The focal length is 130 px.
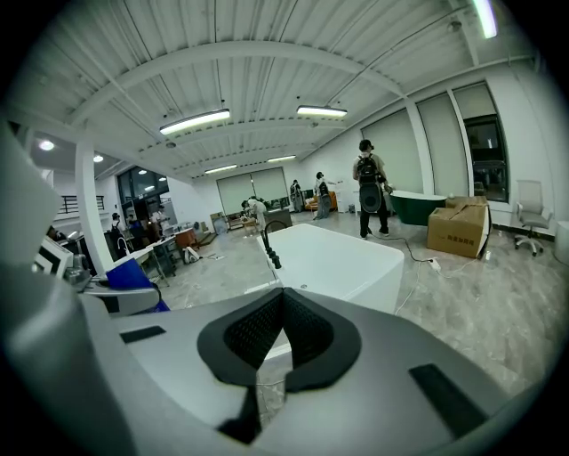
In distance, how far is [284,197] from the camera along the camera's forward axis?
19.324 ft

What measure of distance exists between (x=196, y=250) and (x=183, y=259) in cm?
115.4

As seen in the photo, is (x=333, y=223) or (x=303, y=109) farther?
(x=333, y=223)

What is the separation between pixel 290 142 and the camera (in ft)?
15.253

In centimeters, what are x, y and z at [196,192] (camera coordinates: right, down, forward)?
(-388.7, -143.5, 517.1)

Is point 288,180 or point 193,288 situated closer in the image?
point 193,288

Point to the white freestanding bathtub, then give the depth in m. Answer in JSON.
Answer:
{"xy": [341, 263], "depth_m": 0.784}

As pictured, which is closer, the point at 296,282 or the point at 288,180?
the point at 296,282

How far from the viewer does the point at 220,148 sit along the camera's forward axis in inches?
142.85

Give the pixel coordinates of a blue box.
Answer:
[133,274]

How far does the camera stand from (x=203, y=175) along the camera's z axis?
197.78 inches

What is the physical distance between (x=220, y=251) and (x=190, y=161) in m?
3.273

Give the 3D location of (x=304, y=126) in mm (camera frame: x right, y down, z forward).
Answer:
(483, -2592, 3020)

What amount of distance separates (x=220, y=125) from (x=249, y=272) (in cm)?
317.2

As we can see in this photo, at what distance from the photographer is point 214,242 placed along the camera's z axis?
14.837ft

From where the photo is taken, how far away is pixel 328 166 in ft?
16.798

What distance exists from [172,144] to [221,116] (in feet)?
4.033

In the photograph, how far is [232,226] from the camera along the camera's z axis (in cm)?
587.7

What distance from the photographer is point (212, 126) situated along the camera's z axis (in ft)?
7.752
